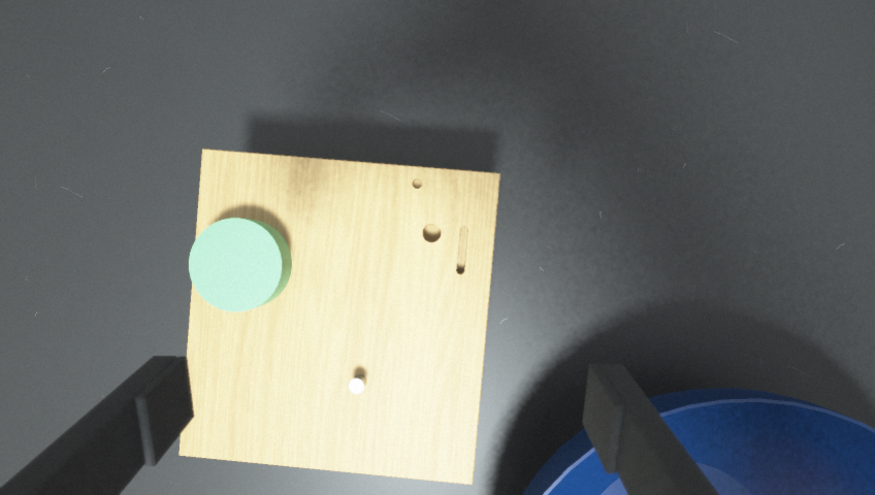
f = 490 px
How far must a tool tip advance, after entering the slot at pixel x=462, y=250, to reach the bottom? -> 0.8 cm
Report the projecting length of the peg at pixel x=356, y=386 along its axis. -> 0.8 cm
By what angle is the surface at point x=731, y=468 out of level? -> 25 deg
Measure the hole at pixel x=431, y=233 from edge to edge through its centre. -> 0.9 cm
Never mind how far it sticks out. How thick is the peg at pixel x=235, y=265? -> 4.3 cm
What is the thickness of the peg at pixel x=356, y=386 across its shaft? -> 0.7 cm
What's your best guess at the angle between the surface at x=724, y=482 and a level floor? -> 0 deg
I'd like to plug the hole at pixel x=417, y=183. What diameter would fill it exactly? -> 0.5 cm
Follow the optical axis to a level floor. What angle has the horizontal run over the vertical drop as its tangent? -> 2 deg
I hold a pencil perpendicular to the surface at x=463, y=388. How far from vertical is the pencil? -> 0 deg
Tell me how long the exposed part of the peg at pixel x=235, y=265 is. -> 1.4 cm
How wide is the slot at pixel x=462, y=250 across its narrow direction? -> 0.4 cm
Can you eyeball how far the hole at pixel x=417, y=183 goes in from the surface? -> 0.4 cm
